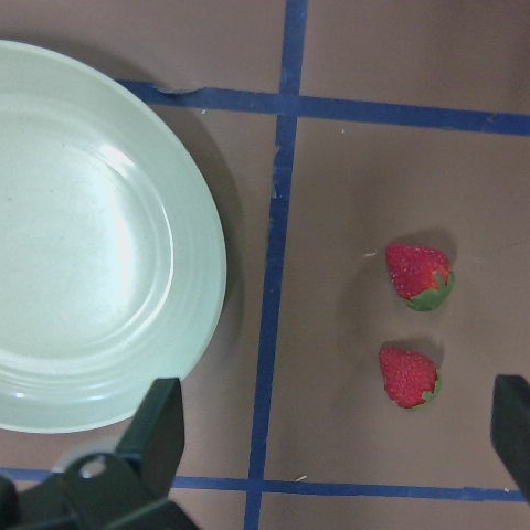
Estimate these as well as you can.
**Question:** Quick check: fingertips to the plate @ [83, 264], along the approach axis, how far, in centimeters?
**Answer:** About 10.9 centimeters along the axis.

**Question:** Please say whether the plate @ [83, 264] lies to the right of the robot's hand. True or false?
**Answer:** False.

